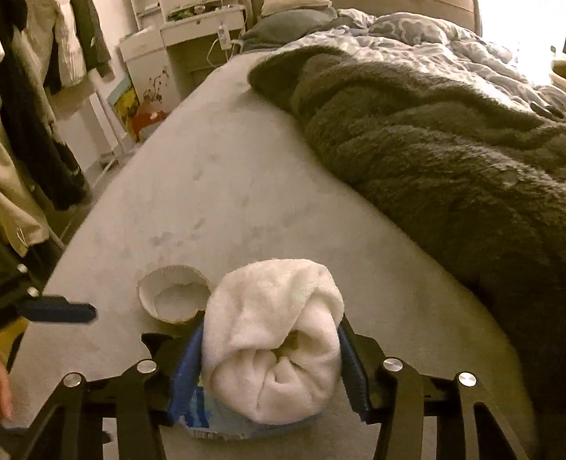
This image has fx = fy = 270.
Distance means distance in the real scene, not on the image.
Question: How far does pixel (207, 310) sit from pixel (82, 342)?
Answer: 0.137 m.

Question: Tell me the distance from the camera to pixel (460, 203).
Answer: 0.137 m.

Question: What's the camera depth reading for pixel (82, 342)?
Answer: 0.146 m.

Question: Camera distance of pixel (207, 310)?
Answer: 0.105 m.

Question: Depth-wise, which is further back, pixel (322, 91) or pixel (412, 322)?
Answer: Pixel (322, 91).

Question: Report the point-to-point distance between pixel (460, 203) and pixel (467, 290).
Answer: 0.058 m.

